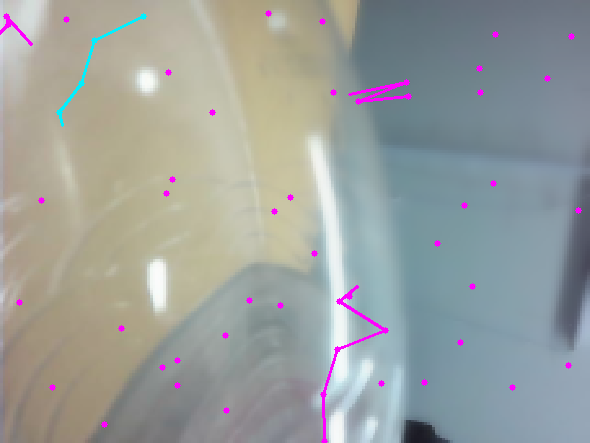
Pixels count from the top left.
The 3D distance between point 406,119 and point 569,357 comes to 1.04 metres.
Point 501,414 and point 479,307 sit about 0.39 metres from each other.
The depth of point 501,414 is 1.54 metres.
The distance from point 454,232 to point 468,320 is 0.33 metres.
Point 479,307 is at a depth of 1.57 metres.
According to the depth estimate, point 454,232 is 1.59 metres from the camera.
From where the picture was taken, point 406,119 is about 1.64 metres away.
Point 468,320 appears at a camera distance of 1.58 metres.
